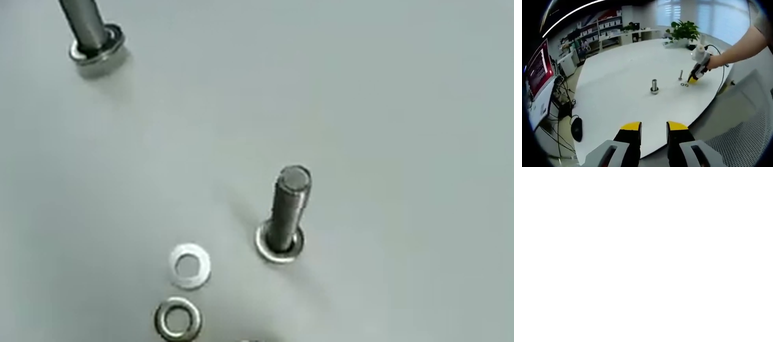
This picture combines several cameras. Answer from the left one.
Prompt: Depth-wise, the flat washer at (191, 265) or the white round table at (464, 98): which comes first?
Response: the flat washer

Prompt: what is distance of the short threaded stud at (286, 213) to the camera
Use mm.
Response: 102 millimetres

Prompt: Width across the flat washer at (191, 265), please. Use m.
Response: 0.018 metres

